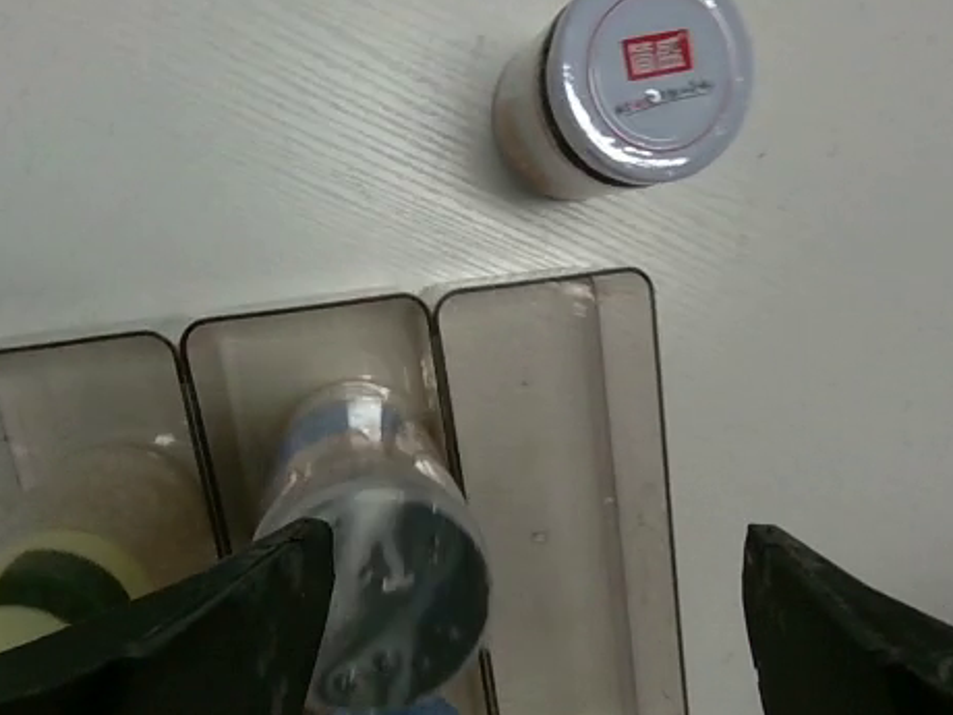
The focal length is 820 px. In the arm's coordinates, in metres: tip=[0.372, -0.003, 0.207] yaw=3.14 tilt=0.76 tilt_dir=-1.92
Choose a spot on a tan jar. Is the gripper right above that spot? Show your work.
Tan jar: pixel (630, 79)
Where the gripper would land: (406, 407)
Error right in the picture ≈ 0.055 m
Error up in the picture ≈ 0.106 m
Picture right, in the arm's axes = (cos(yaw), sin(yaw)) = (cos(3.14), sin(3.14)) = (-1.000, 0.002)
Picture up, in the arm's axes = (-sin(yaw), cos(yaw)) = (-0.002, -1.000)
Move = error right * picture right + error up * picture up = 0.055 * (-1.000, 0.002) + 0.106 * (-0.002, -1.000) = (-0.055, -0.106) m
New position = tip + move = (0.372, -0.003) + (-0.055, -0.106) = (0.317, -0.109) m
Length of the move = sqrt((-0.055)^2 + (-0.106)^2) = 0.119 m
Lined up (within 0.02 m)? 0.119 >= 0.02, so no
